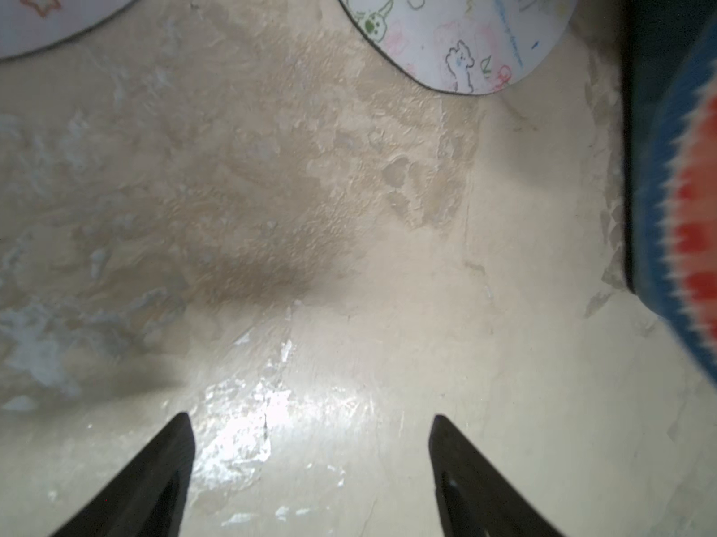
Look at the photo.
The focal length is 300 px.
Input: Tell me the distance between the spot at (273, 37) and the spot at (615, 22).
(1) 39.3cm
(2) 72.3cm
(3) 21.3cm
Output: 3
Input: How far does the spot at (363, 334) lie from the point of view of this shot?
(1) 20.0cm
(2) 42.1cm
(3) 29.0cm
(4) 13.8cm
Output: 4
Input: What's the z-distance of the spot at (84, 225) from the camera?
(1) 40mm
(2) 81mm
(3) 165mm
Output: 2
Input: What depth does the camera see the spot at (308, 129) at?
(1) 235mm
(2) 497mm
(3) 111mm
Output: 3
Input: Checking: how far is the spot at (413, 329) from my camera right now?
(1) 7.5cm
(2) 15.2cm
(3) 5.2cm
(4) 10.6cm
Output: 2
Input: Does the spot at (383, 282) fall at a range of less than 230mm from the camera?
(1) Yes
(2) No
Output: 1
